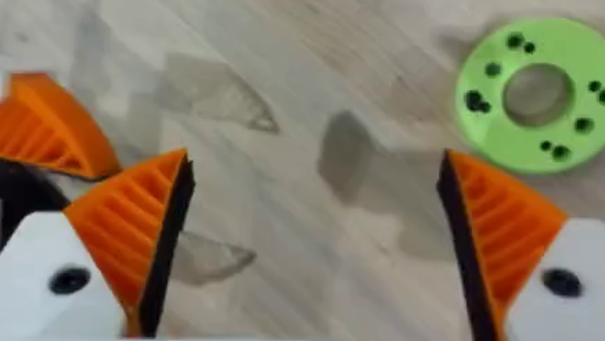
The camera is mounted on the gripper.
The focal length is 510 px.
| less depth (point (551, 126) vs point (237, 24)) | point (551, 126) |
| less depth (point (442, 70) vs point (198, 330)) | point (442, 70) |
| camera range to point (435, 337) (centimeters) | 35.4 |
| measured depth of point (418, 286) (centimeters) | 35.2 |
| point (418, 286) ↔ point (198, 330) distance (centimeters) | 19.0 |
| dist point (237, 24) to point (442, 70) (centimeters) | 15.1 |
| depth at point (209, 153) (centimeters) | 39.4 |
